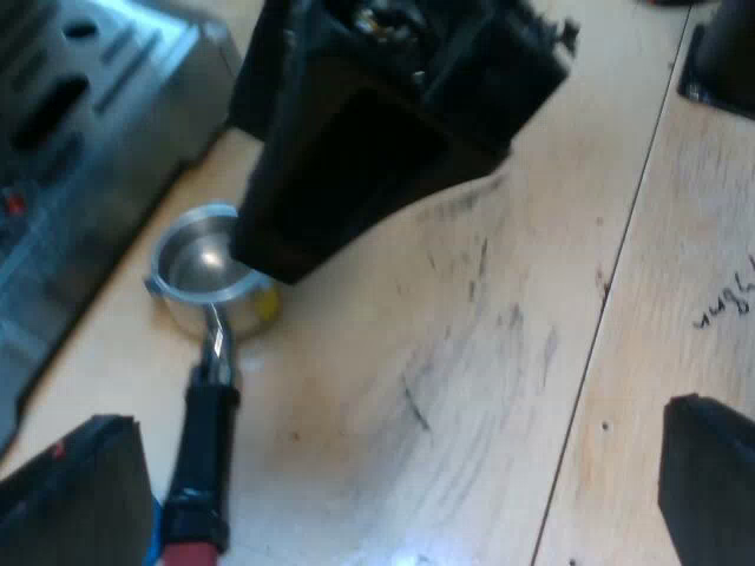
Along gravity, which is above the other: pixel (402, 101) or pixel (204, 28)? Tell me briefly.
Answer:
Of pixel (402, 101) and pixel (204, 28), pixel (402, 101) is higher.
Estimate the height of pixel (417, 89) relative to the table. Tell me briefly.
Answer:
Measured up from the table, pixel (417, 89) is at 23.2 cm.
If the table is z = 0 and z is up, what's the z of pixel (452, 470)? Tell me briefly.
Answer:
Relative to the table, the height of pixel (452, 470) is 0.0 cm.
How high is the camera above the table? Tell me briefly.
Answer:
The camera is 33.1 cm above the table.
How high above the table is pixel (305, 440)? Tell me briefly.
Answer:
Pixel (305, 440) is 0.0 cm above the table.
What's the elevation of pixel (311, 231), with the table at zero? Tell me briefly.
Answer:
Measured up from the table, pixel (311, 231) is at 18.2 cm.
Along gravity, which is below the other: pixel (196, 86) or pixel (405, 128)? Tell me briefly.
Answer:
Of pixel (196, 86) and pixel (405, 128), pixel (196, 86) is lower.
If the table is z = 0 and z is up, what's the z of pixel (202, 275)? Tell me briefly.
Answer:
Measured up from the table, pixel (202, 275) is at 1.5 cm.
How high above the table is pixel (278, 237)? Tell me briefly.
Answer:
Relative to the table, the height of pixel (278, 237) is 17.8 cm.
